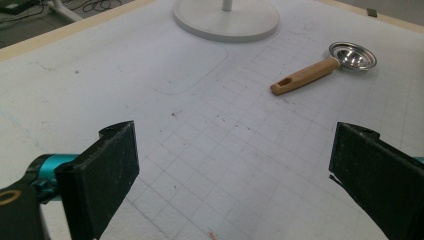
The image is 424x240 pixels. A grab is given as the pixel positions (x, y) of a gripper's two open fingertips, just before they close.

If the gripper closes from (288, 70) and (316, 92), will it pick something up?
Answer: Yes

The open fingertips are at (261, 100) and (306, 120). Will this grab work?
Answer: No

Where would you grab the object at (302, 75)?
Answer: [[288, 70], [326, 88]]

